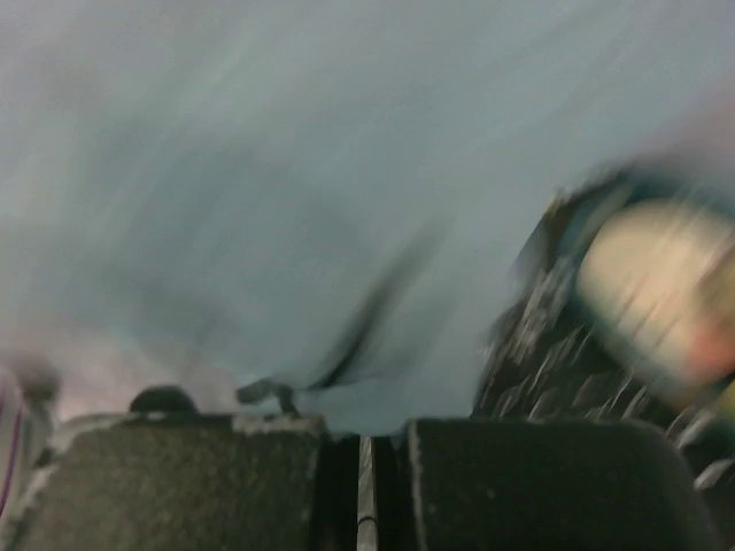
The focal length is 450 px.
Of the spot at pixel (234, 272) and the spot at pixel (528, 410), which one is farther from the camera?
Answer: the spot at pixel (234, 272)
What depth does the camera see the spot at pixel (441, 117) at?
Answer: 63.4 centimeters
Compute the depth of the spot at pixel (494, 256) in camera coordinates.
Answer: 59.2 centimeters
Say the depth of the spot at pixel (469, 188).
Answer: 61.3 centimeters
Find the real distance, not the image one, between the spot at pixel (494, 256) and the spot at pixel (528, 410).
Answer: 19.9 centimeters
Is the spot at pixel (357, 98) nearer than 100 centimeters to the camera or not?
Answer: yes
